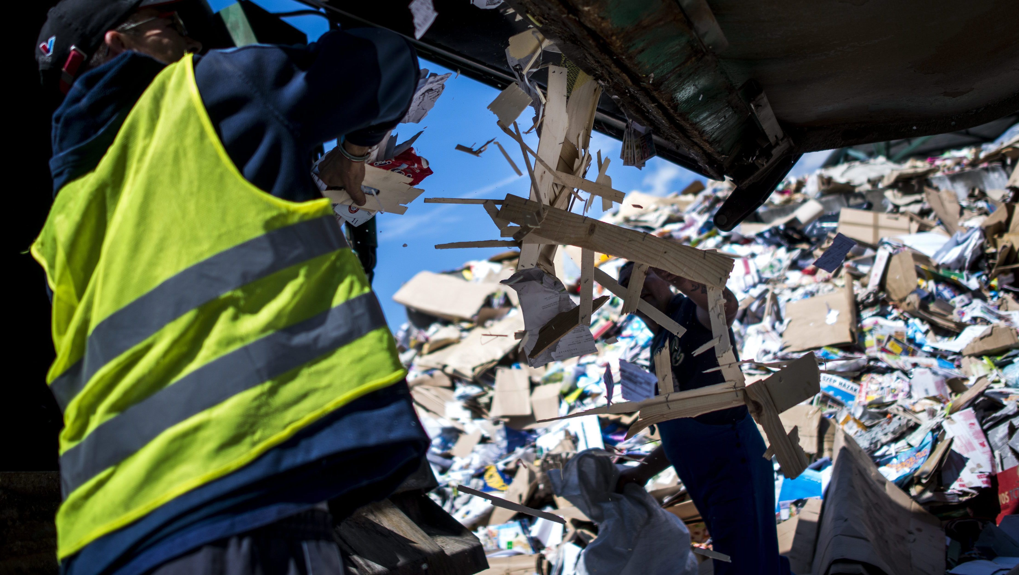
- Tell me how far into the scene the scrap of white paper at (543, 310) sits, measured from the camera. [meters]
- Around 2.046 meters
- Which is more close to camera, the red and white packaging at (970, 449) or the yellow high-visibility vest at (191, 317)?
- The yellow high-visibility vest
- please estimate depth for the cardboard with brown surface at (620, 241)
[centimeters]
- Around 188.9 centimeters
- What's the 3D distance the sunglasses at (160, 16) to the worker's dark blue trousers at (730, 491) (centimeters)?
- Around 228.5 centimeters
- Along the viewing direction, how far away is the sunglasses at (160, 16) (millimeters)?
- Around 1396 millimeters
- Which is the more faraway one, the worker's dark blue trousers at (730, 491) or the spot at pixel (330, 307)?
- The worker's dark blue trousers at (730, 491)
